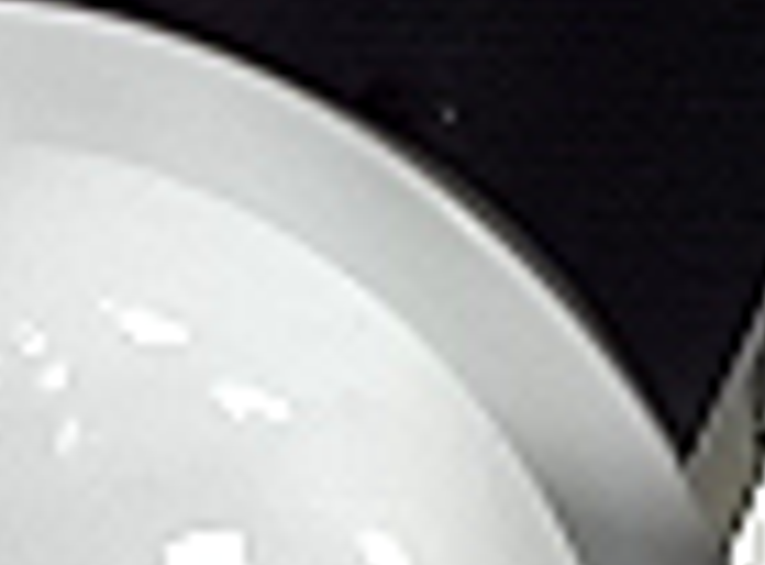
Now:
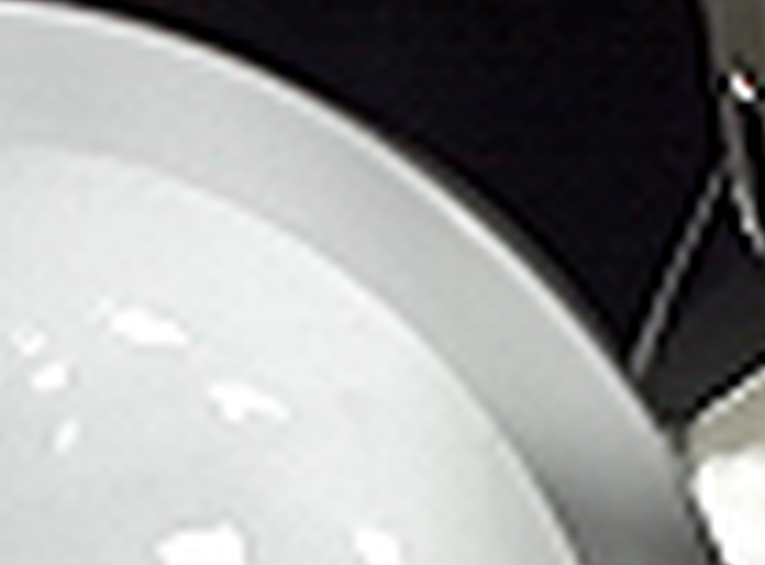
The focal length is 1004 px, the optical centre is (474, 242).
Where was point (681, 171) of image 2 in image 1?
out of view
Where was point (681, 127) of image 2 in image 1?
out of view
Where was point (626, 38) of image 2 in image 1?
out of view
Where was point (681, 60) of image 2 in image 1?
out of view
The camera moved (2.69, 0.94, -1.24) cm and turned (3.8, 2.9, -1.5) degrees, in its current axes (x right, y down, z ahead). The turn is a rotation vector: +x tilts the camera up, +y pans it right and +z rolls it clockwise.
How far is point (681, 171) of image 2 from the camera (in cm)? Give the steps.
Match in image 1: out of view, so can't triangulate
Depth ≈ 41.7 cm
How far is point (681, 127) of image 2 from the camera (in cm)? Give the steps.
Match in image 1: out of view, so can't triangulate
Depth ≈ 42.2 cm
